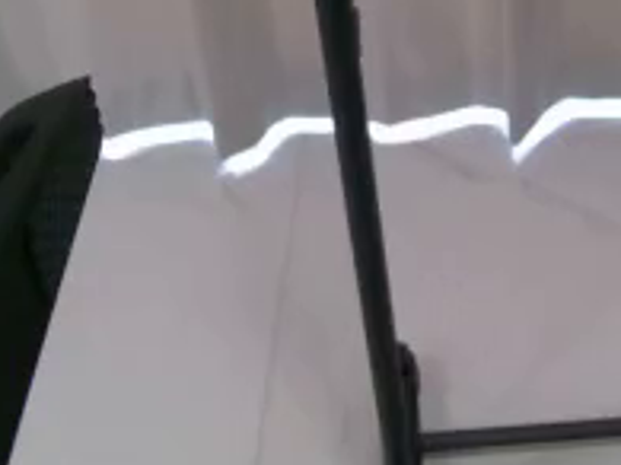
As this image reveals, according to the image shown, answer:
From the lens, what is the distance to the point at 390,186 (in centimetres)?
140.9

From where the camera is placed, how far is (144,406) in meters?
1.150

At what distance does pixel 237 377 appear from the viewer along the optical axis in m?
1.167

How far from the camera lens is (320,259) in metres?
1.313

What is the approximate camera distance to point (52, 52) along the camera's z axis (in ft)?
4.981

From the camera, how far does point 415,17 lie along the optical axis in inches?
56.43

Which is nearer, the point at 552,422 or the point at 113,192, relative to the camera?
the point at 552,422

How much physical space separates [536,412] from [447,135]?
526 mm

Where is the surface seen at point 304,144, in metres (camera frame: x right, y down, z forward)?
(-0.004, -0.128, 1.493)

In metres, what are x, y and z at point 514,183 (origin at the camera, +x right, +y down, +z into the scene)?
(0.281, -0.067, 1.380)

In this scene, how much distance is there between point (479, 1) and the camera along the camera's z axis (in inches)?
54.99

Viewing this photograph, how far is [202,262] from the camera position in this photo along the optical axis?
133.2cm

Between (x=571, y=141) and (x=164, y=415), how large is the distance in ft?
2.255

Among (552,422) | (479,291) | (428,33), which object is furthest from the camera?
(428,33)

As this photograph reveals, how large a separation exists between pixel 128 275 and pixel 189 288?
0.085m

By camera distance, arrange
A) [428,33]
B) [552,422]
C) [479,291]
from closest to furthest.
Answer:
[552,422] < [479,291] < [428,33]

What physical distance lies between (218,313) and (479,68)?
52.5 centimetres

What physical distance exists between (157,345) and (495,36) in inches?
24.36

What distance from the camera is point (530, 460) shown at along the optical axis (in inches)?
40.09

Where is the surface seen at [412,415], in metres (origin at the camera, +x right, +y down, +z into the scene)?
(0.108, 0.184, 1.061)

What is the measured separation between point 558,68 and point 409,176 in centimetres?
27.7

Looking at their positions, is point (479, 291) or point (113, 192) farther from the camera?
point (113, 192)
